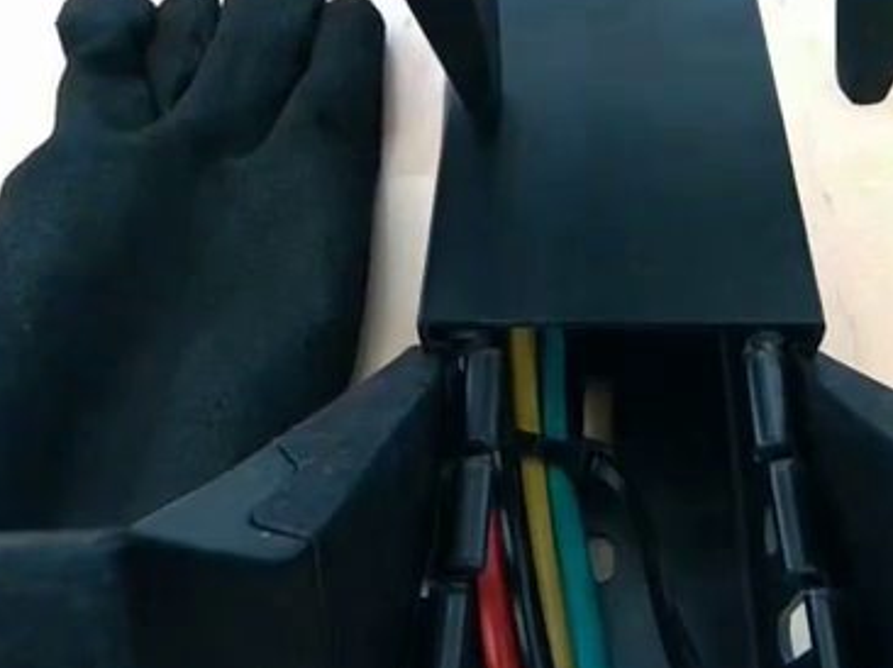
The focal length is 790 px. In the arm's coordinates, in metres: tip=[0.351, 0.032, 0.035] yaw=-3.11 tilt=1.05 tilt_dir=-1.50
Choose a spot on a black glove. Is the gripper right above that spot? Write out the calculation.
Black glove: at (132, 271)
Where the gripper would land: (626, 392)
Gap right in the image ≈ -0.088 m
Gap up in the image ≈ 0.034 m
Image right, in the arm's axes = (cos(yaw), sin(yaw)) = (cos(-3.11), sin(-3.11)) = (-1.000, -0.032)
Image up, in the arm's axes = (-sin(yaw), cos(yaw)) = (0.032, -1.000)
Move = gap right × image right + gap up × image up = -0.088 × (-1.000, -0.032) + 0.034 × (0.032, -1.000) = (0.089, -0.031) m
New position = tip + move = (0.351, 0.032) + (0.089, -0.031) = (0.440, 0.001) m
Length of the move = √(0.089² + (-0.031)²) = 0.094 m
Lined up (within 0.02 m)? 0.094 ≥ 0.02, so no
